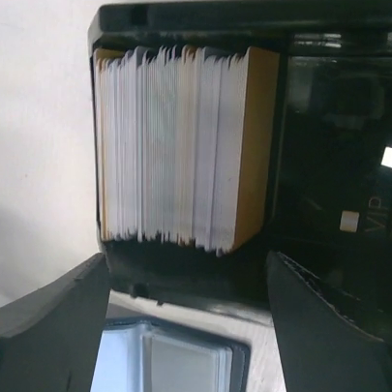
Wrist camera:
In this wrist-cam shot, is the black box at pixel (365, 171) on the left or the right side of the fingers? That's right.
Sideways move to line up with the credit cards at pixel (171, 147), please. Looks like 8 mm to the left.
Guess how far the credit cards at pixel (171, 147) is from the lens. 170 mm from the camera.
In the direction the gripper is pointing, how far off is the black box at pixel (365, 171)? Approximately 58 mm.
